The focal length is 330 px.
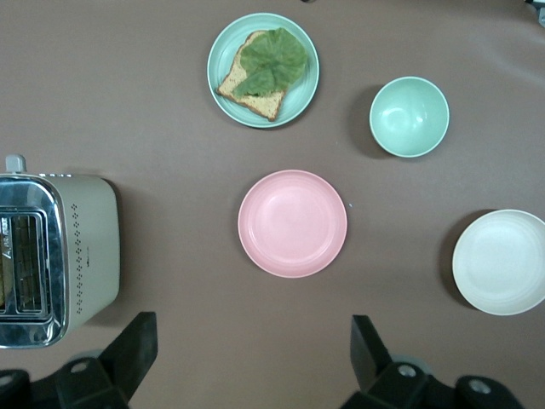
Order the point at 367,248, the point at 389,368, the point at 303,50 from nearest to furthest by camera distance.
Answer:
the point at 389,368, the point at 303,50, the point at 367,248

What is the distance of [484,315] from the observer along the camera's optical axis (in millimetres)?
633

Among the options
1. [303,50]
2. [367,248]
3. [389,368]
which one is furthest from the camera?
[367,248]

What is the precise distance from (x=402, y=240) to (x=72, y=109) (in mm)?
672

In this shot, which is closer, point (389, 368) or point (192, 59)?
point (389, 368)

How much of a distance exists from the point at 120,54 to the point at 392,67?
506mm

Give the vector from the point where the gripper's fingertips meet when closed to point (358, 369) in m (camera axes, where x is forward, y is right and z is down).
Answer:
(-0.030, 0.045, 0.004)

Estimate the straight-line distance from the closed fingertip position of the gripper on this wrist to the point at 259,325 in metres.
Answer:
0.510

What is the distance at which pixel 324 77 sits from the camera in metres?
0.607

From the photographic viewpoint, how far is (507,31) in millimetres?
595

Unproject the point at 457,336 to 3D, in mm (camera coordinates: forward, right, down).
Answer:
(638, 356, 251)

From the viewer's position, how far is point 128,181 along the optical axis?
0.628m

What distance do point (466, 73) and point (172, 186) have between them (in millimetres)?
585

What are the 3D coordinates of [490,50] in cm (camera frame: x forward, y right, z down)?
(59.8, 39.3, -28.8)

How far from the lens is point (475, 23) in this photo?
1.952 feet

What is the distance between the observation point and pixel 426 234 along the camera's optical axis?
2.050ft

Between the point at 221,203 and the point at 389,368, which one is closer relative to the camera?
the point at 389,368

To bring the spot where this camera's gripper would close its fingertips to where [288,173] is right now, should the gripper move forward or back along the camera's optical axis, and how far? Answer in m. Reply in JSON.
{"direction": "forward", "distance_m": 0.449}

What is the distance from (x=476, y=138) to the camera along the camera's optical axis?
61.0 centimetres

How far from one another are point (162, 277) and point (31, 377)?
1.117 ft

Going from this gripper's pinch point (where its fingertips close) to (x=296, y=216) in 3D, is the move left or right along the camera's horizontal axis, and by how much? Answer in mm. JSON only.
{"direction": "right", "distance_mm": 51}

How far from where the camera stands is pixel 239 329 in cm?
64.7

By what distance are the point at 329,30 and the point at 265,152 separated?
0.822 ft

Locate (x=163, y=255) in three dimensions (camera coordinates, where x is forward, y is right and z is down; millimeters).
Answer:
(638, -215, 91)

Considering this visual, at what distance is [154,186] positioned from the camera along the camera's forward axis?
628 millimetres

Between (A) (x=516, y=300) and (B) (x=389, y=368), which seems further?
(A) (x=516, y=300)

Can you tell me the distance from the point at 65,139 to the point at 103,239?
8.64 inches
